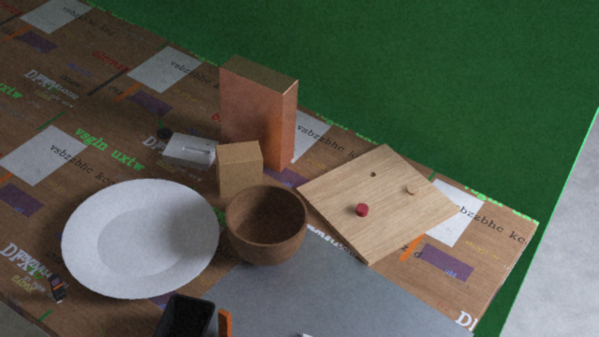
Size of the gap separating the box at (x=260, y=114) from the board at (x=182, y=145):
0.8 cm
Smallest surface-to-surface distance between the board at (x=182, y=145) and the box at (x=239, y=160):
2.5 cm
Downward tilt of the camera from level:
45°
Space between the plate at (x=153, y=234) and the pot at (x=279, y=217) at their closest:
1.4 cm
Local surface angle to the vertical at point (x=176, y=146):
90°
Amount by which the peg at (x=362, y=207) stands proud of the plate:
1.2 cm
